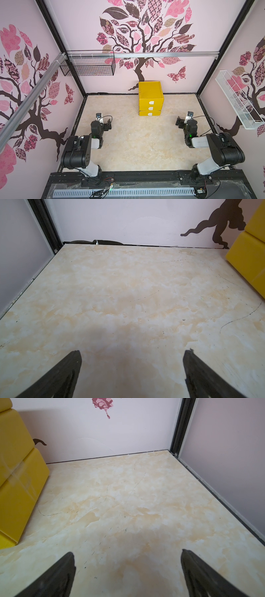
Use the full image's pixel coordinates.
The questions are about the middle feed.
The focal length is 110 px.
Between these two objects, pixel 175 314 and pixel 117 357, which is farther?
pixel 175 314

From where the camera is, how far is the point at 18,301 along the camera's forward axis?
0.212 meters

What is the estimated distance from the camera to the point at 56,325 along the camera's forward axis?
0.614 feet

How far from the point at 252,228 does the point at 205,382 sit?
0.367 metres

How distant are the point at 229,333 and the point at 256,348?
1.46 inches

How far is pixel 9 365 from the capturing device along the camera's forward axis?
0.489 feet

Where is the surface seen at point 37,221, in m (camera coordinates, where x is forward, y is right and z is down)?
(0.328, -0.297, -0.224)

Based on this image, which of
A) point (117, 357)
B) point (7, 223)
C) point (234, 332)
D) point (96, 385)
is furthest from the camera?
point (7, 223)

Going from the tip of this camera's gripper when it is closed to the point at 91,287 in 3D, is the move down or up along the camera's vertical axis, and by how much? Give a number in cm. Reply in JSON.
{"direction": "up", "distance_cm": 7.1}

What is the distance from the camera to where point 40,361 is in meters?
0.154

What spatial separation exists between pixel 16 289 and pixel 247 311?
524mm

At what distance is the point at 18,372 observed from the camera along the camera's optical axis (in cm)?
14.5

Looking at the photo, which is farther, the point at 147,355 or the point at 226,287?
the point at 226,287

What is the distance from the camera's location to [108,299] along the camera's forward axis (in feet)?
0.743

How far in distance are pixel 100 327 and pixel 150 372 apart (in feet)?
0.324

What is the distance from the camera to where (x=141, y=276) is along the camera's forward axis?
0.278 meters

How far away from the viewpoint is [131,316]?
8.12 inches

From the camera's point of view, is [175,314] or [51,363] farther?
[175,314]

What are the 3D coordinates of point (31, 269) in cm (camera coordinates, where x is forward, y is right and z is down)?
(31.3, -29.6, -8.0)

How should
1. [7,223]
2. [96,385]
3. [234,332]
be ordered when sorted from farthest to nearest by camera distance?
1. [7,223]
2. [234,332]
3. [96,385]

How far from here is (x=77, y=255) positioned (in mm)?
324

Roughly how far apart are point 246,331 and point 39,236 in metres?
0.567

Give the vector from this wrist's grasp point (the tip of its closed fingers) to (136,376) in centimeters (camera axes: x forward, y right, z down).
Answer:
(5.4, 0.8, 4.9)

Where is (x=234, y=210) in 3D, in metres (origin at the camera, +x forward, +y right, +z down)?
(0.355, 0.326, -0.263)

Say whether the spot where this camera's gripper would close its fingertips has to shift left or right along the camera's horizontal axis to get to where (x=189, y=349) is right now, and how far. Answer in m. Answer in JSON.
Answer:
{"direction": "right", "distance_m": 0.090}

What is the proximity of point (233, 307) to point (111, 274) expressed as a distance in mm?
270

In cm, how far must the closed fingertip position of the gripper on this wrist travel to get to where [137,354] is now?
7.7
